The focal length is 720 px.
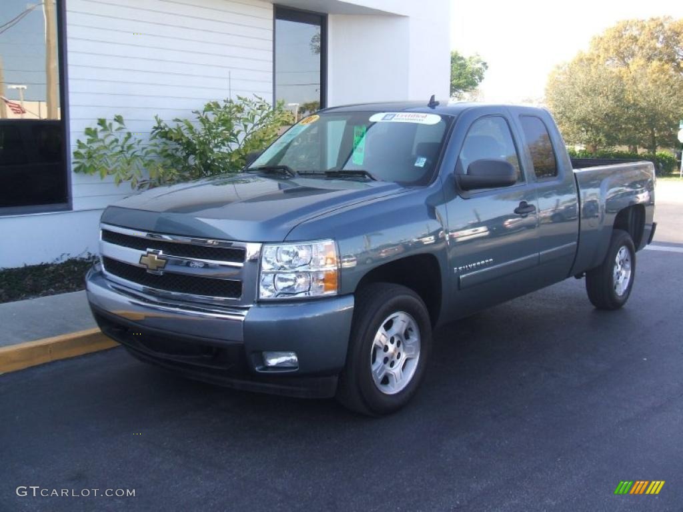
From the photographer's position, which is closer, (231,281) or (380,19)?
(231,281)

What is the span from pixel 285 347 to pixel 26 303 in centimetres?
393

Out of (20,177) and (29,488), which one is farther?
(20,177)

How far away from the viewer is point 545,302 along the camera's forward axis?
781 cm

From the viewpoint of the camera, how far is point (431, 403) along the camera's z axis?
16.0 ft

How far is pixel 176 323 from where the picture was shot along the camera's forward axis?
409 centimetres

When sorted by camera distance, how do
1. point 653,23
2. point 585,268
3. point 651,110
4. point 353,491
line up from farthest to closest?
point 653,23 > point 651,110 > point 585,268 > point 353,491

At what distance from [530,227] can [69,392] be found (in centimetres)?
359

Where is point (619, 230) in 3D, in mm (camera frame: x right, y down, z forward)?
(2777, -257, 7242)

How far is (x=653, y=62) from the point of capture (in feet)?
178

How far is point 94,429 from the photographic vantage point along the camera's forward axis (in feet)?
14.4

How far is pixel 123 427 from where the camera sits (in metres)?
4.41

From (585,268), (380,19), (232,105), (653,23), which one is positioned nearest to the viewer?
(585,268)

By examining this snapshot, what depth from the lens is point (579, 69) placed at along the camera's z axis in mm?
41938

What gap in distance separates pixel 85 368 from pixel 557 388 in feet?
11.6

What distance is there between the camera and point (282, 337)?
389 cm

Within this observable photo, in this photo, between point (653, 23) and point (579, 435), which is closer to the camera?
point (579, 435)

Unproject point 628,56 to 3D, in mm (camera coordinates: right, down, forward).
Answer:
(23805, -16561, 60062)

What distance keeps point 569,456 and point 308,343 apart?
5.30 feet

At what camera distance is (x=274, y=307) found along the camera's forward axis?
3.94 meters

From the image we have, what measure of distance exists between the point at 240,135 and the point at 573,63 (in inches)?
1762

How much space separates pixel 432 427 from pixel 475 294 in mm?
1143

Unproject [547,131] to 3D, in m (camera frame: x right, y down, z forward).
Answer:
(1.78, -1.08, 6.25)
